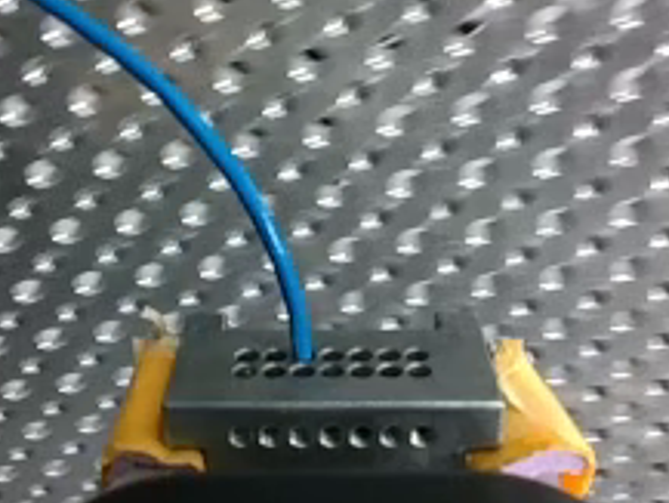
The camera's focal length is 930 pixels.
far object the surface at <445, 109> vs the surface at <322, 384>: the surface at <445, 109>
the worktop at <658, 155> distance to camera: 25.2 centimeters
the surface at <362, 251> distance to camera: 27.4 centimeters
the surface at <516, 54> distance from lens: 23.5 centimeters
range to the surface at <44, 310>: 29.2 centimeters
